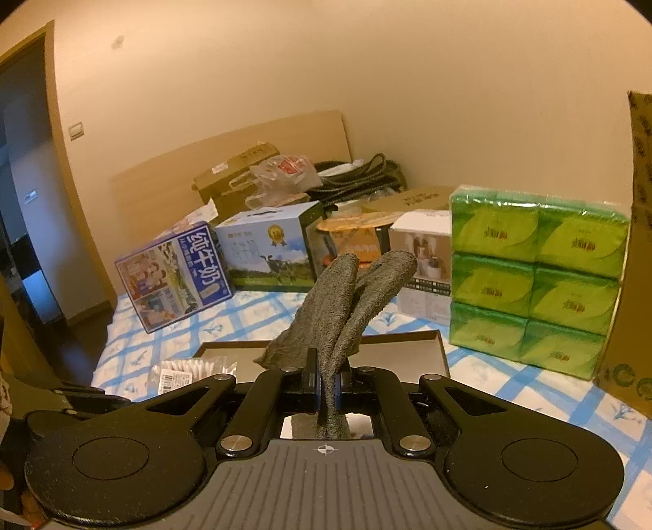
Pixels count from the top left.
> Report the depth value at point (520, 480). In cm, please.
3.9
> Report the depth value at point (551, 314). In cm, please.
34.2
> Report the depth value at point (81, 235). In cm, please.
123.7
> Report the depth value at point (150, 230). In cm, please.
133.0
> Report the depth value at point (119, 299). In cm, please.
102.9
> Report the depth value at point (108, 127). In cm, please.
112.0
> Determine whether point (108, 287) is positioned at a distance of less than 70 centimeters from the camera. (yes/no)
No.
